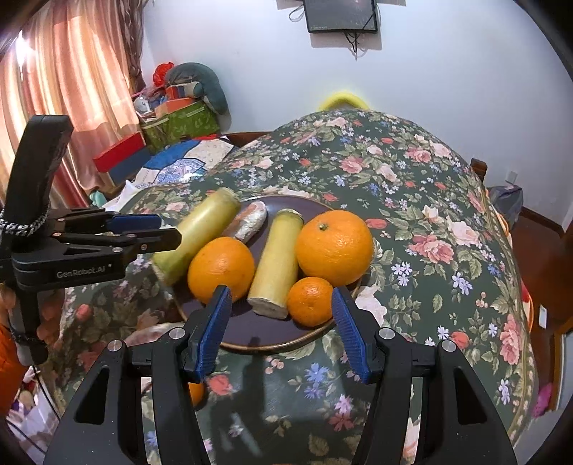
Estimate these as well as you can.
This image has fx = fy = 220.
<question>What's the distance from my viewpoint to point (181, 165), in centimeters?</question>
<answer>86.2</answer>
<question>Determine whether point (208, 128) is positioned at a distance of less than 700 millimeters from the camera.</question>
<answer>No.</answer>
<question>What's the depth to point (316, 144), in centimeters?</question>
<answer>41.8</answer>
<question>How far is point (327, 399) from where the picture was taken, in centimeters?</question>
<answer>12.2</answer>
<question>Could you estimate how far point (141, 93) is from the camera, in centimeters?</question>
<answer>130.0</answer>
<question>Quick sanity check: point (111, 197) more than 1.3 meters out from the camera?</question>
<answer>No.</answer>
